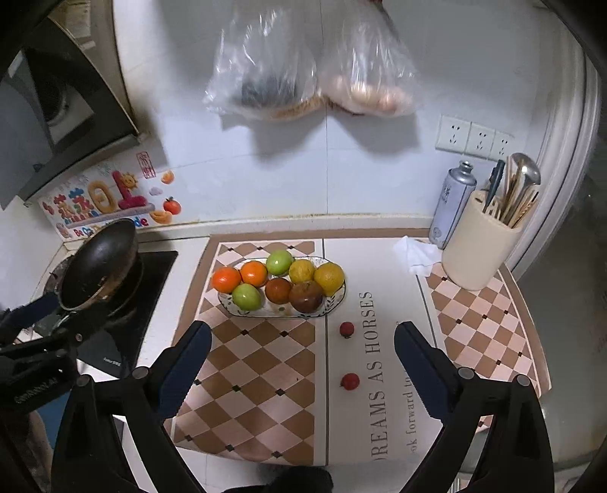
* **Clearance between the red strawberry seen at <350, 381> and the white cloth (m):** 0.286
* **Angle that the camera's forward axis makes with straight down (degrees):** 45
